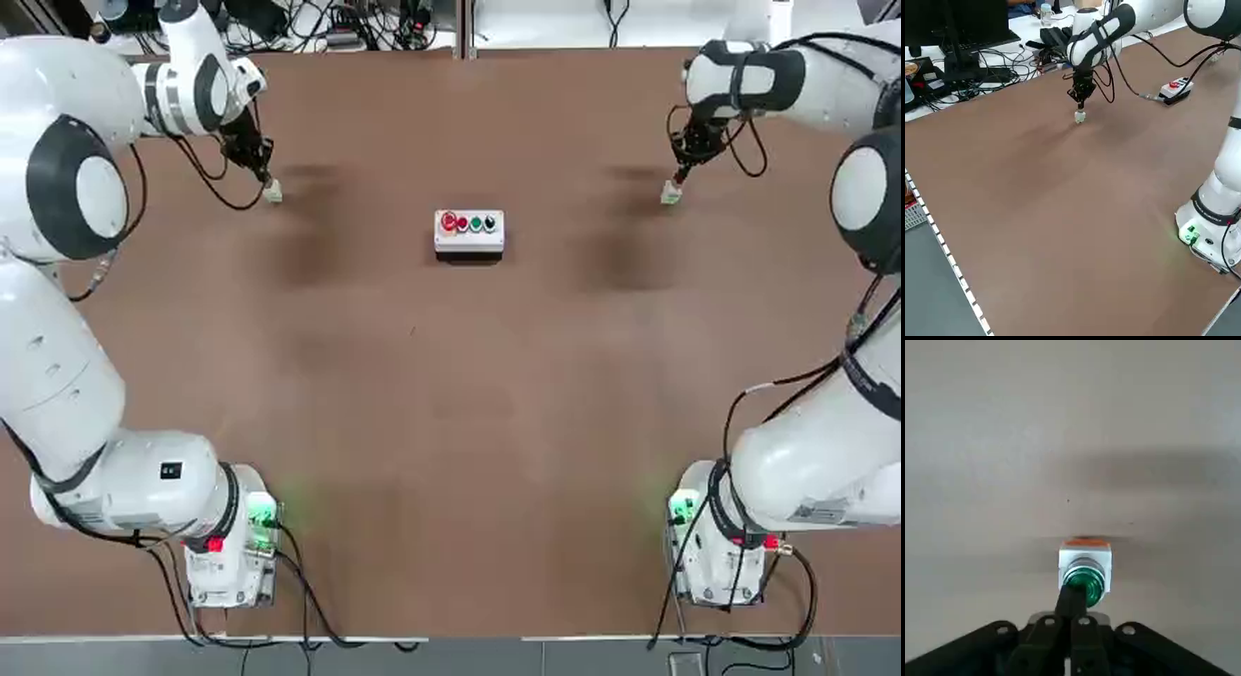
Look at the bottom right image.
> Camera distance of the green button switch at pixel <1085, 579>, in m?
0.173
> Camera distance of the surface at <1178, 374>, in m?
0.205
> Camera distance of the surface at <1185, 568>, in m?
0.231
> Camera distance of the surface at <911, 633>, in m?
0.258
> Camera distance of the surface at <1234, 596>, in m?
0.232
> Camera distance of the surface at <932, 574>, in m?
0.247
